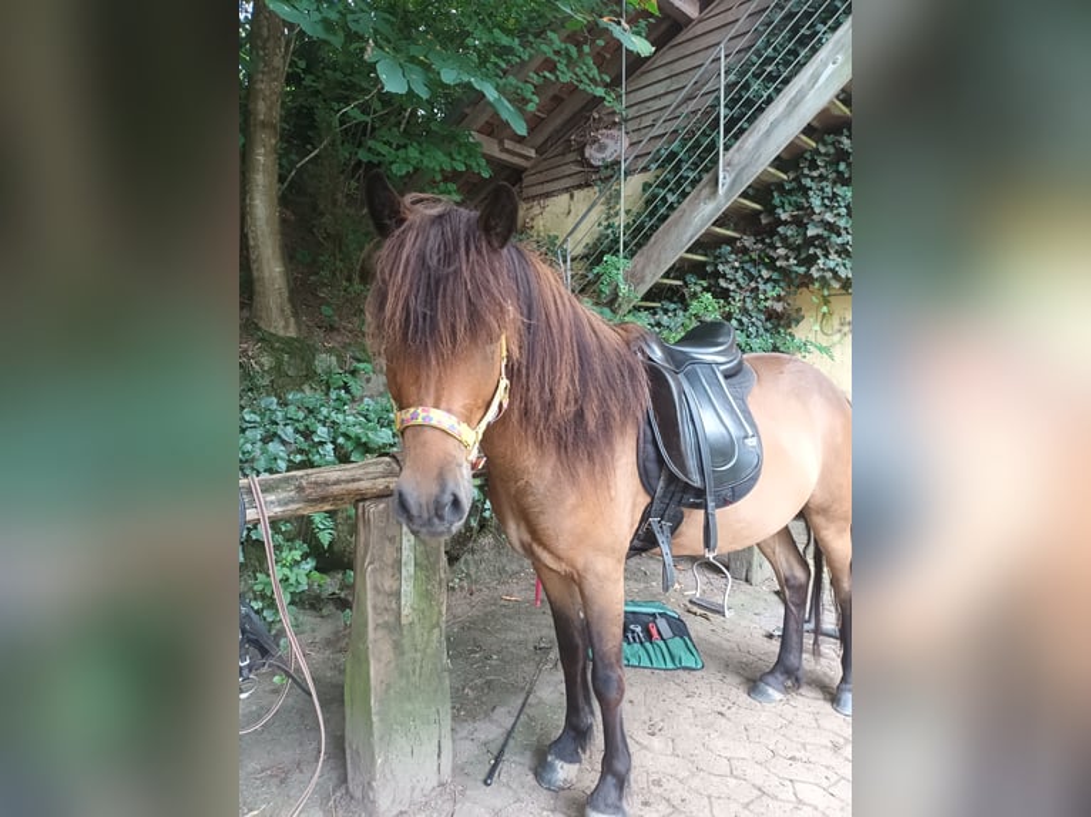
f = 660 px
Query: Estimate the physical length of the black saddle from the picture. Round it.
Result: Around 0.7 m.
Query: How far away does the green tool pouch sit from the point where this was shot? Round it.
Result: Around 2.4 m.
Query: How far is the black saddle from where the picture was taken? Round it.
Result: Around 1.6 m.
